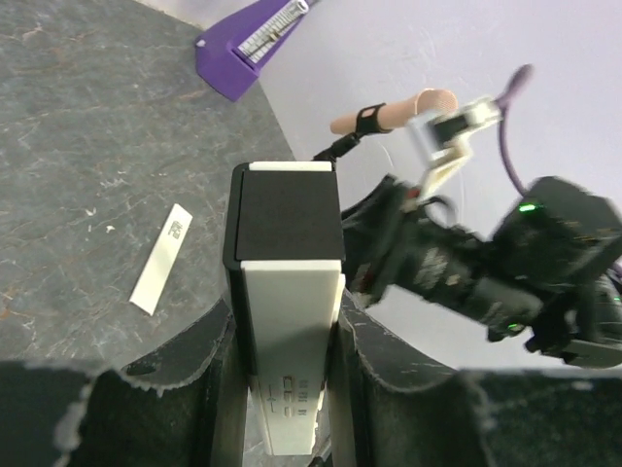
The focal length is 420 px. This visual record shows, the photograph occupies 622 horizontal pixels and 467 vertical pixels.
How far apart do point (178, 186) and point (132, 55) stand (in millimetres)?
201

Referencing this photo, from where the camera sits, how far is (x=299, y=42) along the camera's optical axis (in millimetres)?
879

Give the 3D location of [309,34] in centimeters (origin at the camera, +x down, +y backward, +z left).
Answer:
(-41.3, -86.8, 0.4)

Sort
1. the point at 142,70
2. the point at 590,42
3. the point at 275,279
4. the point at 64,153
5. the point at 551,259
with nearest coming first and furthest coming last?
the point at 275,279 < the point at 551,259 < the point at 64,153 < the point at 142,70 < the point at 590,42

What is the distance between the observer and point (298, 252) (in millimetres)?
85

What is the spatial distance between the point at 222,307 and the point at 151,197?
1.366ft

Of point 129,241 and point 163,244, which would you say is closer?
point 129,241

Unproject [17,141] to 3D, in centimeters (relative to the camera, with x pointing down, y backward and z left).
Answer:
(-8.5, -37.4, 27.2)

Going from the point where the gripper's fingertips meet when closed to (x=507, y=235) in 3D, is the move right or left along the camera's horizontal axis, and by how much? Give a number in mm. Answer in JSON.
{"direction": "right", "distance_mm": 138}

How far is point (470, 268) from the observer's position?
308 mm

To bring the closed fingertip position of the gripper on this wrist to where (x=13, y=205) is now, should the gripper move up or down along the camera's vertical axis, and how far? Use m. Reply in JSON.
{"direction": "up", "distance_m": 0.043}

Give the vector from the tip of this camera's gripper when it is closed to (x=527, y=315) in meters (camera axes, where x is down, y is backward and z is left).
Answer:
(0.040, -0.159, -0.165)

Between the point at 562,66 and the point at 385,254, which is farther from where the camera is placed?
the point at 562,66

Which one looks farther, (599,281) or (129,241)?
(129,241)

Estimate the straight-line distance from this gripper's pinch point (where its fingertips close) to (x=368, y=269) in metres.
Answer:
0.16

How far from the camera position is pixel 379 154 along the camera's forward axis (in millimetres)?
842

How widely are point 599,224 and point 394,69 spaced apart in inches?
24.91

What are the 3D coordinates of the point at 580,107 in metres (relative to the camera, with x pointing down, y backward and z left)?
(-0.206, -0.699, -0.442)

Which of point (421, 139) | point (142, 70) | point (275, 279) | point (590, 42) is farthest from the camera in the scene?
point (590, 42)

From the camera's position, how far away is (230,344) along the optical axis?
87mm

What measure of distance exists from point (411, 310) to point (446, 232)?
580 millimetres

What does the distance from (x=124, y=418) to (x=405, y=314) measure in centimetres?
86.8

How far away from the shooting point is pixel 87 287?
37.6cm

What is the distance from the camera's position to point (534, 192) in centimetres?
26.8

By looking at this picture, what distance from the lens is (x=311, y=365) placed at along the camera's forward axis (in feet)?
0.38

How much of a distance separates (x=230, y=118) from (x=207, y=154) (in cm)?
12.9

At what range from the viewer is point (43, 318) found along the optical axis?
0.33 meters
